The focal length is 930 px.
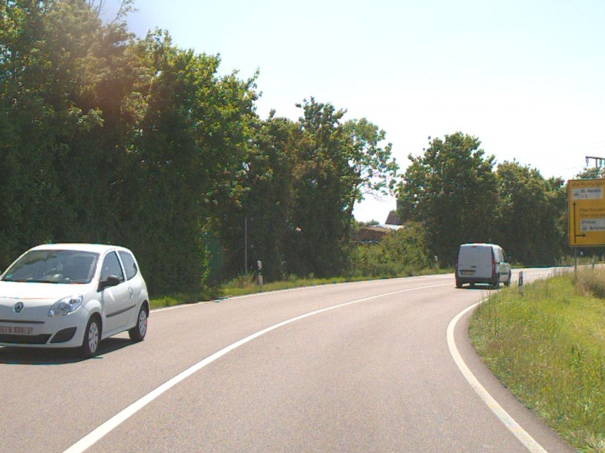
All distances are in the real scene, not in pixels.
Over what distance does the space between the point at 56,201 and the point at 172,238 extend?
25.9 ft

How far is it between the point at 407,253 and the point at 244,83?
27.2 meters

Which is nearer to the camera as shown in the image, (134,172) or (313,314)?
(313,314)

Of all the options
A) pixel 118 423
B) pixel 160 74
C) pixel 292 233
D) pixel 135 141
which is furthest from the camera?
pixel 292 233

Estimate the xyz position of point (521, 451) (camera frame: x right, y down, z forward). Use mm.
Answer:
(1732, 1699, 7410)

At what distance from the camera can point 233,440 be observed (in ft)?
24.6

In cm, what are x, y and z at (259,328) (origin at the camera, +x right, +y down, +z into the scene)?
(-83, 186, 1784)

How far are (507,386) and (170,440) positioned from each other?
491 centimetres

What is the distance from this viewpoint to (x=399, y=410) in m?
9.29

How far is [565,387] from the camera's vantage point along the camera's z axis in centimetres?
958

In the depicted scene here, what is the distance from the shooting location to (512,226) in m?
71.9

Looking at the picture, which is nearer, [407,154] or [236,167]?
[236,167]

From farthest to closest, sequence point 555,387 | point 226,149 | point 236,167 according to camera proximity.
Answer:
point 236,167, point 226,149, point 555,387

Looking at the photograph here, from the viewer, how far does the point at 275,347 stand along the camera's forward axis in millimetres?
14737

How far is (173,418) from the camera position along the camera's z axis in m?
8.43

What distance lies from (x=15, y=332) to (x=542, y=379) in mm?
6604

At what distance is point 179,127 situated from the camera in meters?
26.6

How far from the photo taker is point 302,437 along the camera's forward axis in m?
7.61

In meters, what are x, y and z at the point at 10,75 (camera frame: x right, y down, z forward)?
(-6.34, -3.13, 20.14)

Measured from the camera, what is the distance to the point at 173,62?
2996cm

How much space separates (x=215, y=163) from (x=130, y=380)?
20431mm

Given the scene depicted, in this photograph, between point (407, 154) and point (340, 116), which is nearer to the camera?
point (340, 116)

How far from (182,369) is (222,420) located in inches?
136
